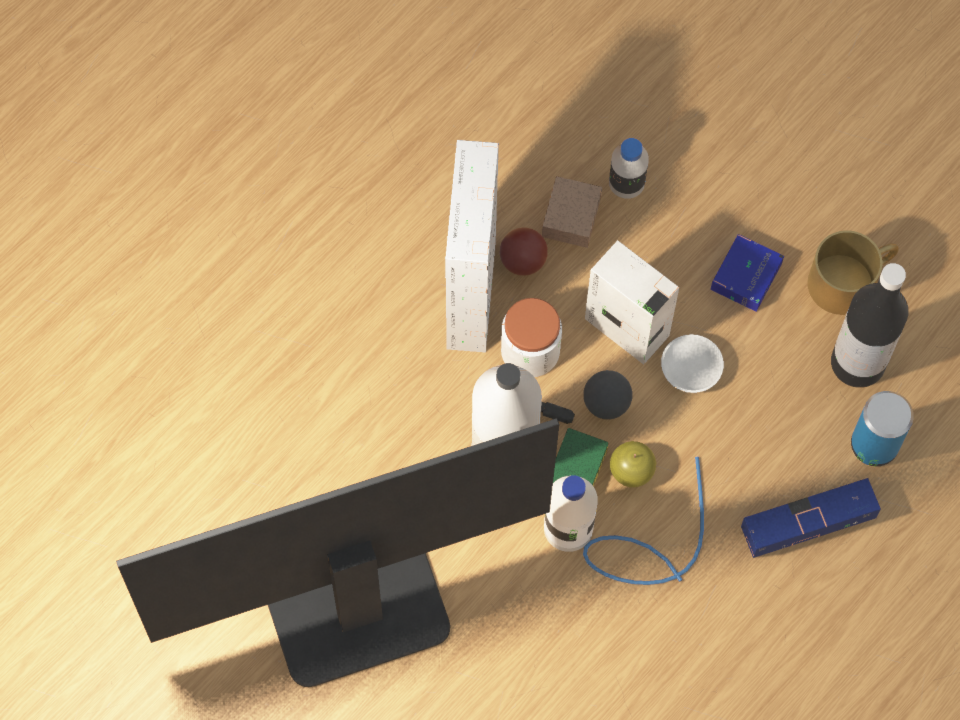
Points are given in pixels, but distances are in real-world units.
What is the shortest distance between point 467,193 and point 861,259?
2.046 ft

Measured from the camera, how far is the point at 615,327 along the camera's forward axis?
133.59 inches

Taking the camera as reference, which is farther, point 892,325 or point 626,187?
point 626,187

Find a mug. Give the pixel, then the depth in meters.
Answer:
(845, 269), 3.478 meters

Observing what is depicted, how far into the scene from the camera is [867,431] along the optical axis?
10.767ft

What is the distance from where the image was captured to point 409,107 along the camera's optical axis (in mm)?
3571

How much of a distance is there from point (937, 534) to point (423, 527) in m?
0.735

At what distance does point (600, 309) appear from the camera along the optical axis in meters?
3.381

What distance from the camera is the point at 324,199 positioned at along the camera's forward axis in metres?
3.516

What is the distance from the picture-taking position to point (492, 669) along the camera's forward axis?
326.7 centimetres

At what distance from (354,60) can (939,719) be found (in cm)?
124.1

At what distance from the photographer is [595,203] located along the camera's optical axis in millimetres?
3476

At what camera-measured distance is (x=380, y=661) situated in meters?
3.260

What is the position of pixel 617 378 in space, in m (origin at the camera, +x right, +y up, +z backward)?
(0.185, -0.025, -3.353)

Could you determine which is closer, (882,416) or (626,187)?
(882,416)

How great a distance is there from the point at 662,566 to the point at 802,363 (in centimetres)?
35.3

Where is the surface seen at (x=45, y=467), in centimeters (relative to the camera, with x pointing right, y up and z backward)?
(-58.6, -14.5, -336.6)

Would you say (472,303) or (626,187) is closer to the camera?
(472,303)

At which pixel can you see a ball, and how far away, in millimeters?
(607, 394), 3342 millimeters
